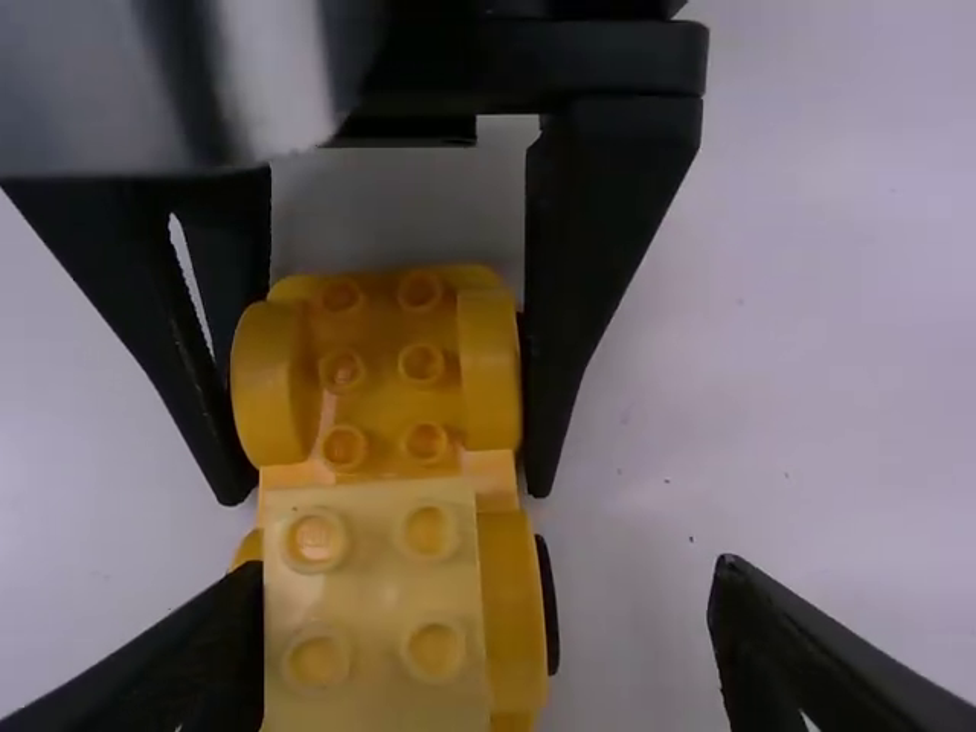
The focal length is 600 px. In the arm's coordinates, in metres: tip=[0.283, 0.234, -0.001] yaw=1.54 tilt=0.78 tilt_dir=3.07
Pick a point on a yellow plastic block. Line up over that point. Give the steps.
Yellow plastic block: at (374, 621)
Spot straight below the gripper: (494, 592)
Offset right in the picture ~ -0.018 m
Offset up in the picture ~ -0.004 m
Picture right, in the arm's axes = (cos(yaw), sin(yaw)) = (cos(1.54), sin(1.54)) = (0.031, 1.000)
Picture up, in the arm's axes = (-sin(yaw), cos(yaw)) = (-1.000, 0.031)
Move = offset right * picture right + offset up * picture up = -0.018 * (0.031, 1.000) + (-0.004) * (-1.000, 0.031) = (0.003, -0.018) m
New position = tip + move = (0.283, 0.234) + (0.003, -0.018) = (0.286, 0.216) m
Distance to move = sqrt(0.003**2 + (-0.018)**2) = 0.018 m
Already lined up (within 0.02 m)? 0.018 < 0.02, so yes
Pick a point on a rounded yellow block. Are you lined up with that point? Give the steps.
Rounded yellow block: at (276, 395)
Spot straight below the gripper: (494, 592)
Offset right in the picture ~ -0.038 m
Offset up in the picture ~ 0.033 m
Picture right, in the arm's axes = (cos(yaw), sin(yaw)) = (cos(1.54), sin(1.54)) = (0.031, 1.000)
Picture up, in the arm's axes = (-sin(yaw), cos(yaw)) = (-1.000, 0.031)
Move = offset right * picture right + offset up * picture up = -0.038 * (0.031, 1.000) + 0.033 * (-1.000, 0.031) = (-0.034, -0.037) m
New position = tip + move = (0.283, 0.234) + (-0.034, -0.037) = (0.249, 0.197) m
Distance to move = sqrt((-0.034)**2 + (-0.037)**2) = 0.050 m
Lined up (within 0.02 m)? 0.050 >= 0.02, so no
